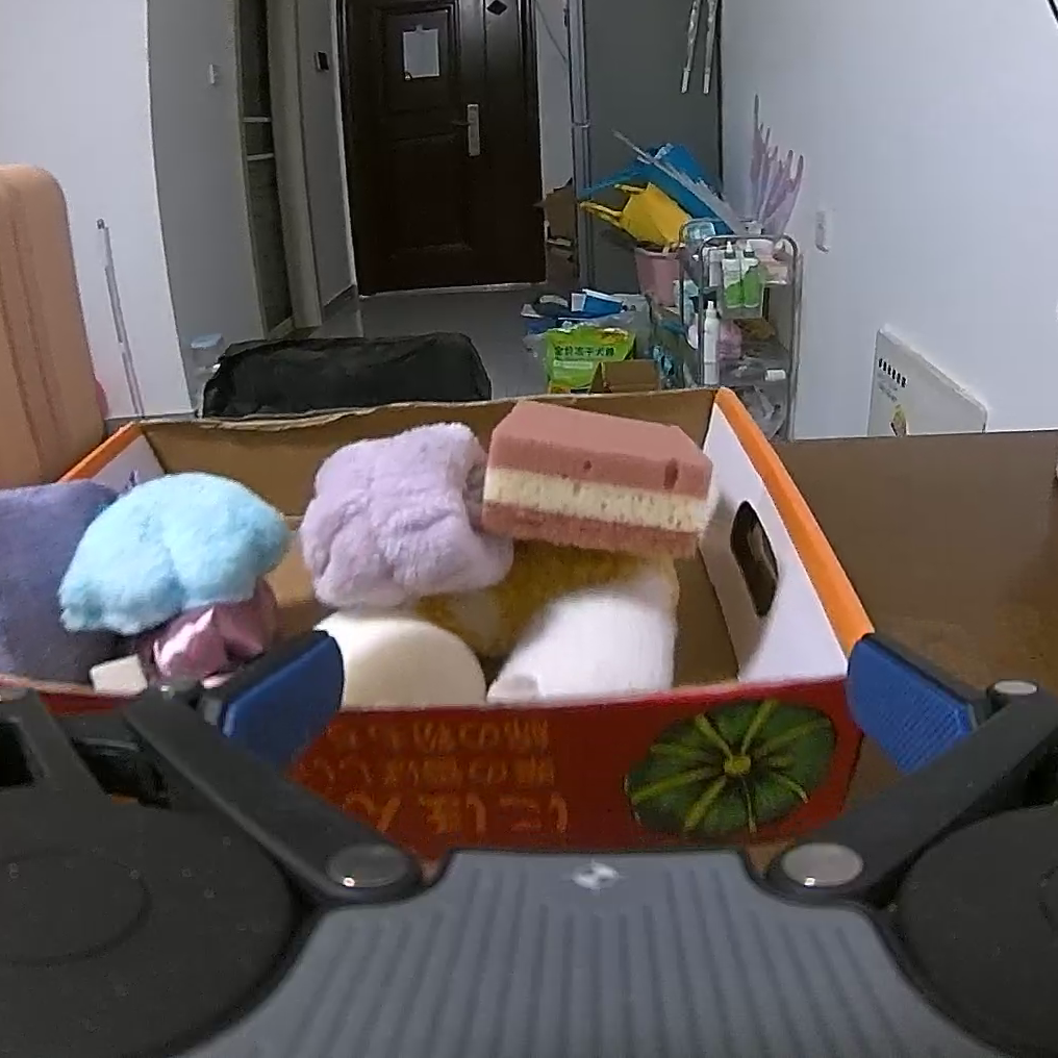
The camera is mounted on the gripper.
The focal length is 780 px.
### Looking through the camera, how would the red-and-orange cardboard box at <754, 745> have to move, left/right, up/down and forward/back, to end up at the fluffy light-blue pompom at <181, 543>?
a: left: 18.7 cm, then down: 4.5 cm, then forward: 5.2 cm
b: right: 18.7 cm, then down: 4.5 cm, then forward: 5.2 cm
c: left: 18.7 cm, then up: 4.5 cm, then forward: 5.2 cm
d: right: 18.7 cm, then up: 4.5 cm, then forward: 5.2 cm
c

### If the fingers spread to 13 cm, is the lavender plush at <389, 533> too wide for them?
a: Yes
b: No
b

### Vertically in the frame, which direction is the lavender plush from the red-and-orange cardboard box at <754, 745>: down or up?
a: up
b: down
a

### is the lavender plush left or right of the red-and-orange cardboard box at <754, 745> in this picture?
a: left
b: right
a

